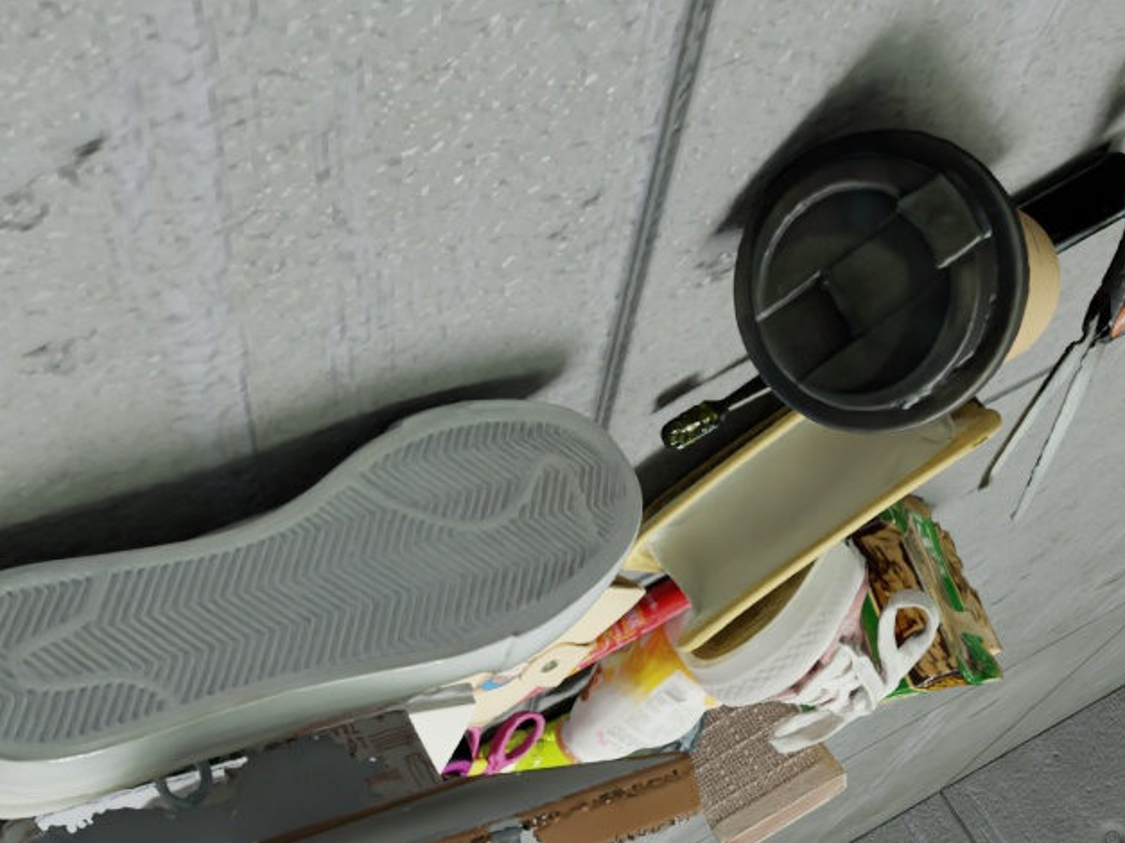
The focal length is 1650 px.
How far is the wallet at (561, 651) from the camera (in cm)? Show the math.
Opposite edges: (469, 711), (645, 591)
Physical size parallel to the image plane ≈ 10.0 cm
Size in the image = √((645 - 469)² + (711 - 591)²) = 213 px
Depth = focal length · physical size / size in the image = 1650 · 10.0 / 213 = 77.5 cm
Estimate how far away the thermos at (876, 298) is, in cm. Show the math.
Opposite edges: (733, 279), (1055, 279)
Physical size parallel to the image plane ≈ 10.7 cm
Size in the image = 1055 - 733 = 322 px
Depth = focal length · physical size / size in the image = 1650 · 10.7 / 322 = 54.8 cm
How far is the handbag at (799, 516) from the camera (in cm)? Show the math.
Opposite edges: (677, 643), (995, 411)
Physical size parallel to the image plane ≈ 17.8 cm
Size in the image = √((995 - 677)² + (643 - 411)²) = 394 px
Depth = focal length · physical size / size in the image = 1650 · 17.8 / 394 = 74.5 cm
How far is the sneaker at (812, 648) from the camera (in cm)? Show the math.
Opposite edges: (685, 664), (940, 610)
Physical size parallel to the image plane ≈ 13.0 cm
Size in the image = √((940 - 685)² + (664 - 610)²) = 261 px
Depth = focal length · physical size / size in the image = 1650 · 13.0 / 261 = 82.2 cm
